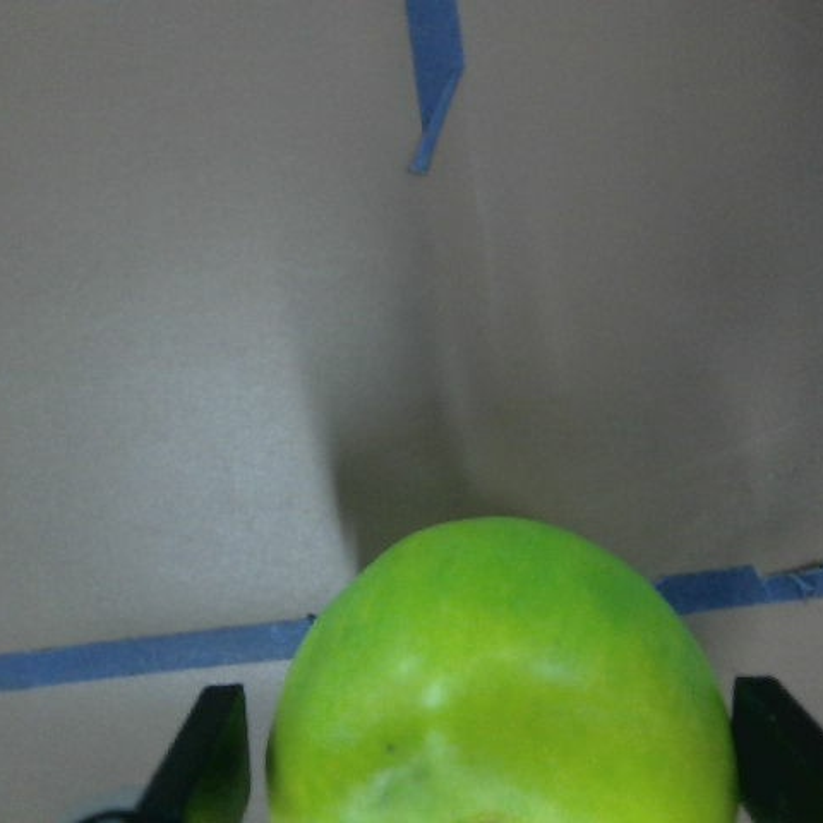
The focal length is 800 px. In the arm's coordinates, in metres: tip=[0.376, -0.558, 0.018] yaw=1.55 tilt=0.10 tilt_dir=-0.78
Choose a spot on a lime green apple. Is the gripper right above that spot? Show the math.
Lime green apple: at (496, 676)
Going straight down, the gripper lands at: (483, 698)
Gap right in the picture ~ 0.003 m
Gap up in the picture ~ 0.018 m
Picture right, in the arm's axes = (cos(yaw), sin(yaw)) = (cos(1.55), sin(1.55)) = (0.021, 1.000)
Picture up, in the arm's axes = (-sin(yaw), cos(yaw)) = (-1.000, 0.021)
Move = gap right * picture right + gap up * picture up = 0.003 * (0.021, 1.000) + 0.018 * (-1.000, 0.021) = (-0.018, 0.003) m
Target = tip + move = (0.376, -0.558) + (-0.018, 0.003) = (0.358, -0.555) m
Distance to move = sqrt((-0.018)**2 + 0.003**2) = 0.018 m
Lined up (within 0.02 m)? 0.018 < 0.02, so yes
